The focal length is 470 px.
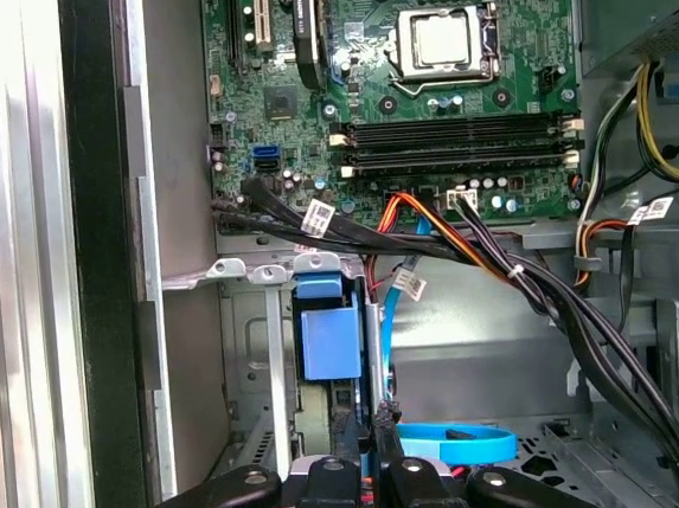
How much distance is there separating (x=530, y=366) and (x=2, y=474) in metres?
0.393

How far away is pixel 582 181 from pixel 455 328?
0.420 ft

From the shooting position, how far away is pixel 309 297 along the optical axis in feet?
0.585

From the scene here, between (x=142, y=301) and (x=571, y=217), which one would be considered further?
(x=571, y=217)

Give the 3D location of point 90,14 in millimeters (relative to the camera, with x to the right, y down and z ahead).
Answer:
(-84, -81, 155)

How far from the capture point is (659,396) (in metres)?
0.209

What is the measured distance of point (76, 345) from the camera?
13.35 inches

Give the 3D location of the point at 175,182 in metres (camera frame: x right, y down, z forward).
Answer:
(-0.086, -0.038, 0.246)

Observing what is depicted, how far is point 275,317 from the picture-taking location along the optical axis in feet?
0.580

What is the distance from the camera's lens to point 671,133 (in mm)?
314

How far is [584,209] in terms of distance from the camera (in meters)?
0.298

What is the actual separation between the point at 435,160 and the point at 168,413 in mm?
213

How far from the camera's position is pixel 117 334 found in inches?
6.27

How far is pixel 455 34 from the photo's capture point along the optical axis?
30.2 cm

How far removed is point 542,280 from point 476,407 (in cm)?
12.3

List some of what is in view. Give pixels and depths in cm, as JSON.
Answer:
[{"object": "motherboard", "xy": [430, 91], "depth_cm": 30.8}]

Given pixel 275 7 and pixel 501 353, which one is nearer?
pixel 275 7

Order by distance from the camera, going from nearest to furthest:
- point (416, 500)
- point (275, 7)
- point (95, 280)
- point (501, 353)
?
point (416, 500) → point (95, 280) → point (275, 7) → point (501, 353)
